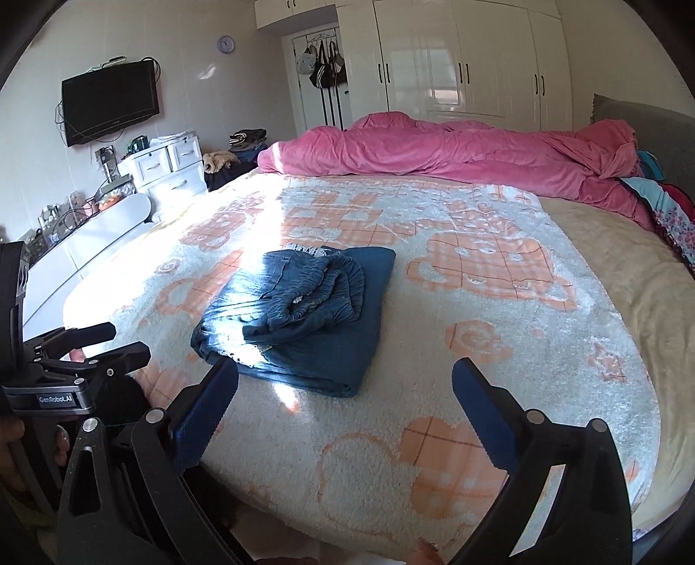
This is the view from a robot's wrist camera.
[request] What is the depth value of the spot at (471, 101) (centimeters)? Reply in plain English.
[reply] The estimated depth of the spot at (471, 101) from the camera is 191.1 centimeters.
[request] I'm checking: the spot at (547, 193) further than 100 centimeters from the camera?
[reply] No
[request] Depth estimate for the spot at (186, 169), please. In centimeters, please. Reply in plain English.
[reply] Along the camera's viewing axis, the spot at (186, 169) is 143.4 centimeters out.
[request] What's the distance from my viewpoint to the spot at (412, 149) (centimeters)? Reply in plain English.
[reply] From the lens, the spot at (412, 149) is about 77.0 centimeters away.
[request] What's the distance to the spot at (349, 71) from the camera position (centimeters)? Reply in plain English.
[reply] The distance between the lens and the spot at (349, 71) is 208.1 centimeters.
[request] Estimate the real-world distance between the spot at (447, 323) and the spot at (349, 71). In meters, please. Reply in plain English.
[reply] The distance of the spot at (447, 323) from the spot at (349, 71) is about 2.872 meters.
